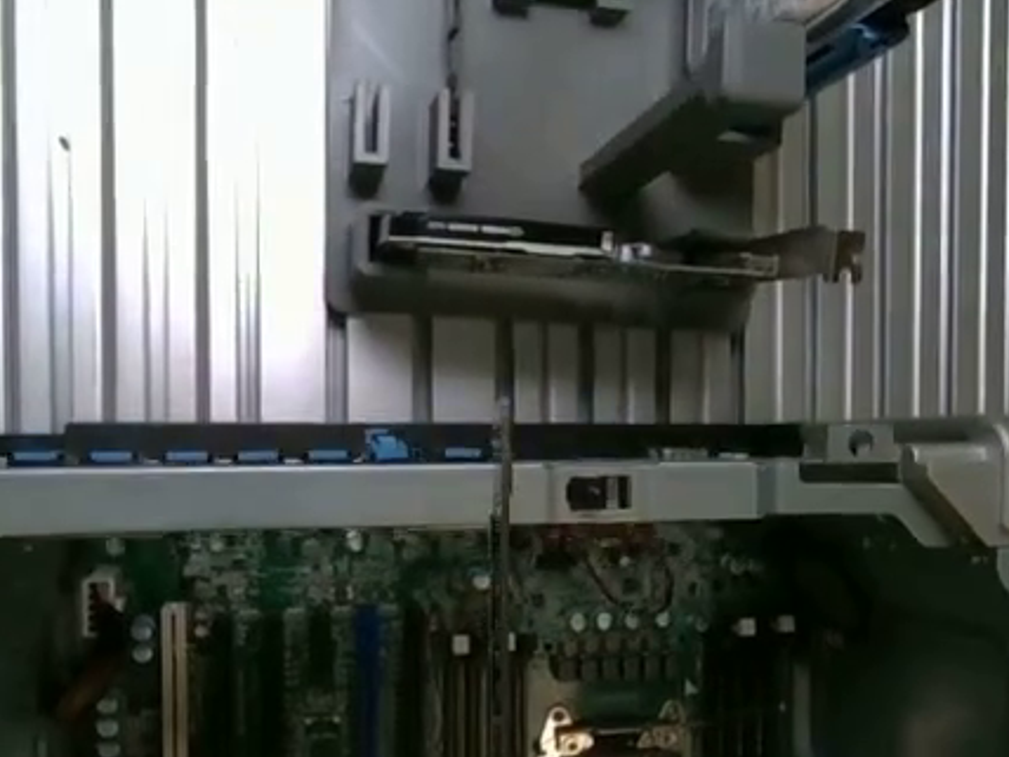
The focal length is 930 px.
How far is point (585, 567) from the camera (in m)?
0.427
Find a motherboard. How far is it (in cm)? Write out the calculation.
Position in the image: (281, 699)
Opposite edges: (78, 755), (704, 691)
Size in the image = sqrt((704 - 78)**2 + (755 - 691)**2) = 629 px
Actual size ~ 28.2 cm
Depth = focal length * actual size / size in the image = 930 * 28.2 / 629 = 41.7 cm
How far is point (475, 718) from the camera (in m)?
0.416
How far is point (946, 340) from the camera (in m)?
0.483
